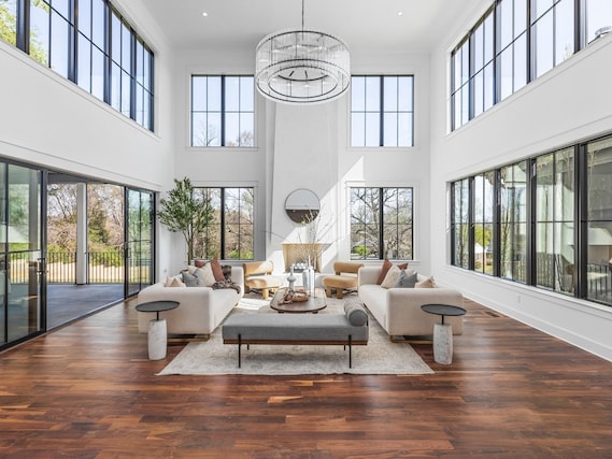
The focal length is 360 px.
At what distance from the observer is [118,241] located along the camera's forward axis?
755cm

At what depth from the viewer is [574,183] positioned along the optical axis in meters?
4.33

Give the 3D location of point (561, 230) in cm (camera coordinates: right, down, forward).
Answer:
(331, 1, 459)

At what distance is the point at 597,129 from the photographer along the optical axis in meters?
3.89

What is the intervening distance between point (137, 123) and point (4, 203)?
349 cm

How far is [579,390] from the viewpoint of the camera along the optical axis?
10.0 ft

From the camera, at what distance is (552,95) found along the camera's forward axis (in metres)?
4.61

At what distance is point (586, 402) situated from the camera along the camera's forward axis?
112 inches

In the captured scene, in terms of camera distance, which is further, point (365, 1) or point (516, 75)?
point (365, 1)

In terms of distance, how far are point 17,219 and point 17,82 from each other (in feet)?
5.20

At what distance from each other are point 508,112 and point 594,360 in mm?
3728

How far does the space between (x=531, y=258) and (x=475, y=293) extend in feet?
5.57

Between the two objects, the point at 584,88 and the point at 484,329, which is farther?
the point at 484,329

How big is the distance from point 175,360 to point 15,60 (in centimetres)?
385

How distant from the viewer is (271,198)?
858 centimetres

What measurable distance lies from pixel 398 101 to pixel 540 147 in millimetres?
4701

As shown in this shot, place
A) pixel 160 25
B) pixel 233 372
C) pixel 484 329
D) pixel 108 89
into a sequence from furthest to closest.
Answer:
1. pixel 160 25
2. pixel 108 89
3. pixel 484 329
4. pixel 233 372

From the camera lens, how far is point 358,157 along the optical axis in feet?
28.9

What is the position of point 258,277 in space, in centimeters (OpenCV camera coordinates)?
(-94, 96, 711)

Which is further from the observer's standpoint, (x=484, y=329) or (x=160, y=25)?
(x=160, y=25)

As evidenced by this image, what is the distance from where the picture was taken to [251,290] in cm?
766

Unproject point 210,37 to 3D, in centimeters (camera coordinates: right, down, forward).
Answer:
(-218, -439, 818)

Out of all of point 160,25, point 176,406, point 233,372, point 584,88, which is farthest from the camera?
point 160,25
